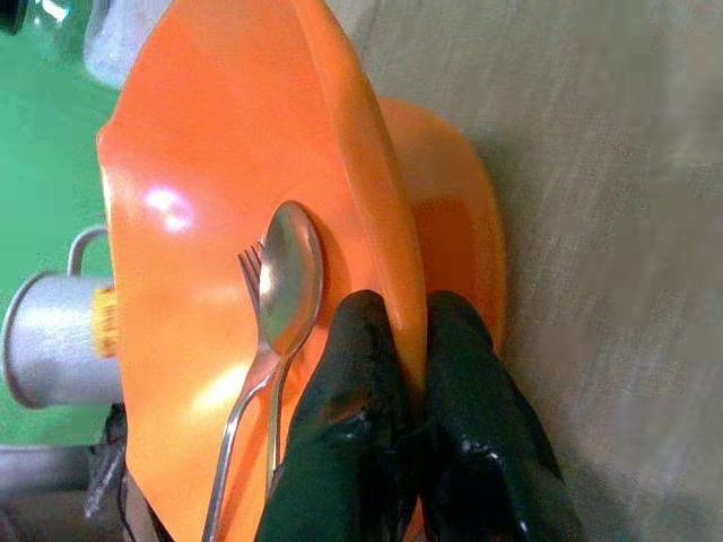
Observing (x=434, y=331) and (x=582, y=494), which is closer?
(x=434, y=331)

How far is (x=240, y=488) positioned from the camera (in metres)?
0.165

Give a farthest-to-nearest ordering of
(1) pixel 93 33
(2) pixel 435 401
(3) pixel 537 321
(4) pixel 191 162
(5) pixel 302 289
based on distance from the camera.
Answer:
1. (1) pixel 93 33
2. (4) pixel 191 162
3. (5) pixel 302 289
4. (3) pixel 537 321
5. (2) pixel 435 401

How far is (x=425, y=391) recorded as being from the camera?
6.9cm

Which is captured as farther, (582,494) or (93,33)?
(93,33)

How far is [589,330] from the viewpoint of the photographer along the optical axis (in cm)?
11.0

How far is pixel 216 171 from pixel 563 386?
15.7 cm

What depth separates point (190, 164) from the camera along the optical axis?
200mm

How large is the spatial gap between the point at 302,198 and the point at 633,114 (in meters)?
0.111

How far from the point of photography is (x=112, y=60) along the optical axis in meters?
0.278

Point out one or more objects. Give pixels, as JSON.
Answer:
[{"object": "grey mug", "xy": [52, 344]}]

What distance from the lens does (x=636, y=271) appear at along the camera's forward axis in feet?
0.345

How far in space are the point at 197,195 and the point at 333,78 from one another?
0.500 ft

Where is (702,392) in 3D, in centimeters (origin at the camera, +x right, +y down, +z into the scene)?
(6.9, 2.5, 9.3)

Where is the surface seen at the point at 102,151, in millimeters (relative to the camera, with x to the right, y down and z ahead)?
(-112, -50, 199)

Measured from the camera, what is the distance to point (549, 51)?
0.440 ft

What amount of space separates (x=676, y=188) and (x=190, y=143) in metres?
0.172

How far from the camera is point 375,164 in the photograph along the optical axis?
0.071m
